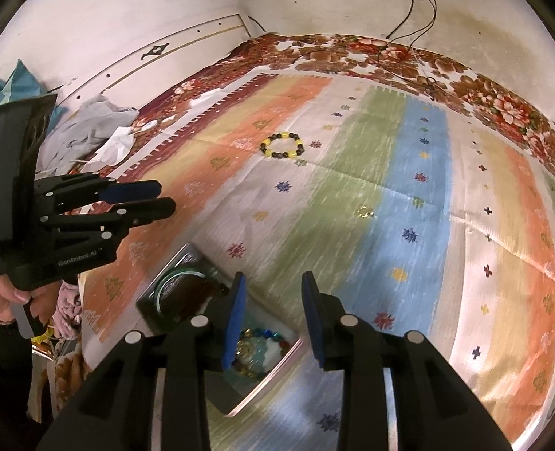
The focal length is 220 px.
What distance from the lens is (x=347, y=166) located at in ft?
1.107

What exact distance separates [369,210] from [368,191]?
34mm

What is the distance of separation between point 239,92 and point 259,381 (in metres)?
0.686

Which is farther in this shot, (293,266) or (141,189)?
(293,266)

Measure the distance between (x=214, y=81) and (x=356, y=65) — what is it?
52.2 centimetres

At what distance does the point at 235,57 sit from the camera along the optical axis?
2.677 feet

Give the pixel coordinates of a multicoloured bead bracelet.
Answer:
[261,339]

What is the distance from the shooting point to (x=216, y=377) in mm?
187

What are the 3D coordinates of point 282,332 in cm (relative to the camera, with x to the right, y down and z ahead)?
(0.5, 10.7, 20.7)

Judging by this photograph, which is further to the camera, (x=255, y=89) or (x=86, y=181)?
(x=255, y=89)

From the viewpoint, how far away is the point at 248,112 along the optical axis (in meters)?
0.486

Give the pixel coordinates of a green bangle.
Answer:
(170,281)

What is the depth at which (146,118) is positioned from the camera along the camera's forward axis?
1.892 ft

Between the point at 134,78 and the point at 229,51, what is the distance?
20.59 inches

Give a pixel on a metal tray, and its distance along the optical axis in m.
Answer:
(188, 259), 0.212 m

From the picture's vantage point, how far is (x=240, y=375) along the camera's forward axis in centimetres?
18.6

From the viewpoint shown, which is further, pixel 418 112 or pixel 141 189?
pixel 418 112

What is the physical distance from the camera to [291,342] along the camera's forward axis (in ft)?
0.652

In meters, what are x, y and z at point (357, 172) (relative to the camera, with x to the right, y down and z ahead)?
(0.125, -0.083, 0.328)

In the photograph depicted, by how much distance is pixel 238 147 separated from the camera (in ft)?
1.315
